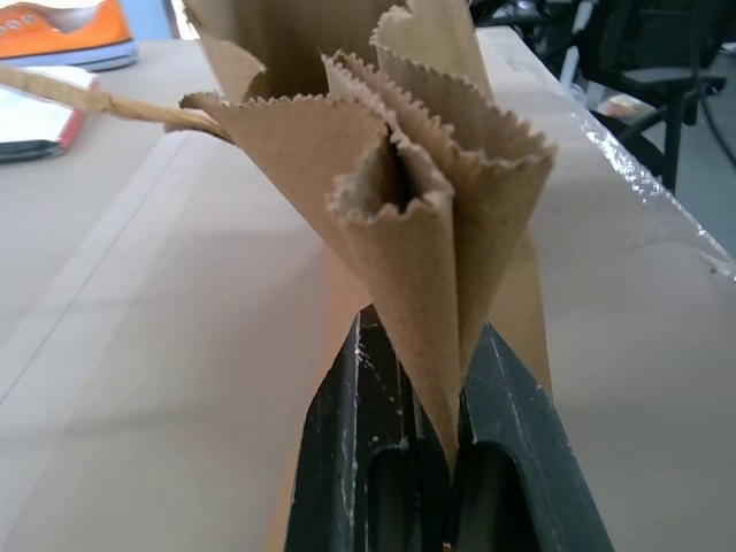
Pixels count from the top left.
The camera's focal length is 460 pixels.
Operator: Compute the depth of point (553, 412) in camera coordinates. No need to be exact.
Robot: Maybe 6 centimetres.
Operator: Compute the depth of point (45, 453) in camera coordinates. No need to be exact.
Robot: Maybe 17 centimetres.
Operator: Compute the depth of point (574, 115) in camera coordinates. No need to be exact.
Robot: Maybe 42 centimetres.
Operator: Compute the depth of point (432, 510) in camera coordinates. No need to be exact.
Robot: Maybe 6 centimetres.
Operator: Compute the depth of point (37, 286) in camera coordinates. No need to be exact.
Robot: Maybe 24 centimetres.
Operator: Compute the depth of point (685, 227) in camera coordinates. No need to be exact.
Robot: Maybe 27 centimetres.
